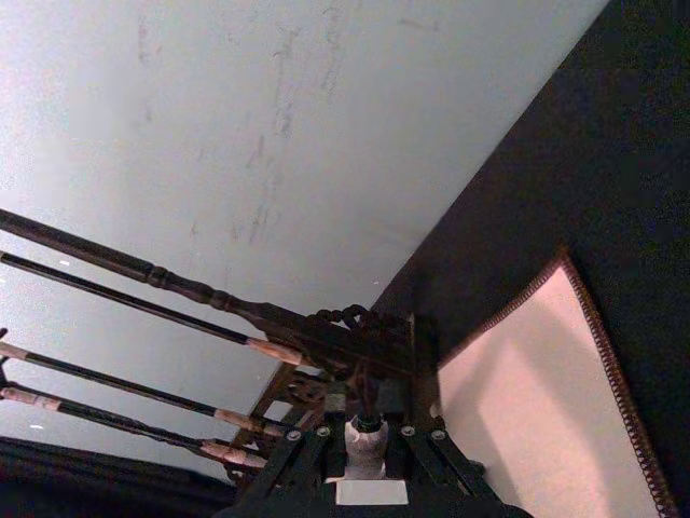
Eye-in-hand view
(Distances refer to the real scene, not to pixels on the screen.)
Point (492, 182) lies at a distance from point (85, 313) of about 55.3cm.
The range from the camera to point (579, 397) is 18.5cm.
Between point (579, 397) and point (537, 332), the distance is 4.4cm.
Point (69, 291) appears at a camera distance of 55.1cm.
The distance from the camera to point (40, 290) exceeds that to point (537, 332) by 33.2cm.
